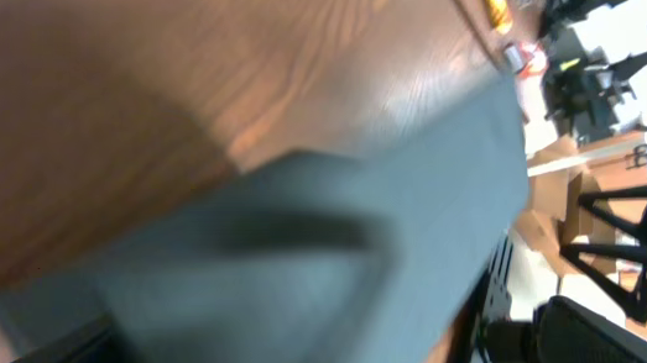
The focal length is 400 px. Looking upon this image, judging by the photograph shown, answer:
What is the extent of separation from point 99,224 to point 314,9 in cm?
35.4

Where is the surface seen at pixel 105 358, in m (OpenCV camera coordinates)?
(-0.042, 0.034, 0.080)

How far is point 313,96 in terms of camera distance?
18.48 inches

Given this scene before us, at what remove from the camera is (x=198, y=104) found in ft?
1.219

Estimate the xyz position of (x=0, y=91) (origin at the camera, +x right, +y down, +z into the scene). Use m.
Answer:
(-0.214, -0.060, 0.280)

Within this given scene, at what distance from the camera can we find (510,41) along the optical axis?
936 mm

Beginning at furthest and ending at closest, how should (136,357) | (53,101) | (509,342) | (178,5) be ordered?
(509,342) > (178,5) > (53,101) > (136,357)

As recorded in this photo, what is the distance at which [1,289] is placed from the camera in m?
0.260

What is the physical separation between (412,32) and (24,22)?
52.0 cm

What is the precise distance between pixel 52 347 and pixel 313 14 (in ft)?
1.610

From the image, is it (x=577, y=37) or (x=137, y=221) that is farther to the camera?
(x=577, y=37)

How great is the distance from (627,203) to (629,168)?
1.939 meters

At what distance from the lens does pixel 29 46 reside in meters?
0.296

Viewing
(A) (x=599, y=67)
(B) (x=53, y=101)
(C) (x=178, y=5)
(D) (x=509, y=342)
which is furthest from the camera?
(A) (x=599, y=67)

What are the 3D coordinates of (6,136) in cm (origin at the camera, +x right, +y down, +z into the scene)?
(-20.8, -3.0, 27.7)

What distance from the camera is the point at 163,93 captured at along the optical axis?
35.3cm

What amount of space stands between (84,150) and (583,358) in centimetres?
32.7

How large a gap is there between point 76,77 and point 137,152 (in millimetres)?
69

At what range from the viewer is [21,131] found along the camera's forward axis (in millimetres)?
283

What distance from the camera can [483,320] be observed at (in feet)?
1.756

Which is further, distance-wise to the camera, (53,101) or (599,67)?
(599,67)

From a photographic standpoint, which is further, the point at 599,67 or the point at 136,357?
the point at 599,67

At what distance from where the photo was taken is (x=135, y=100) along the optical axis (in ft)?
1.103
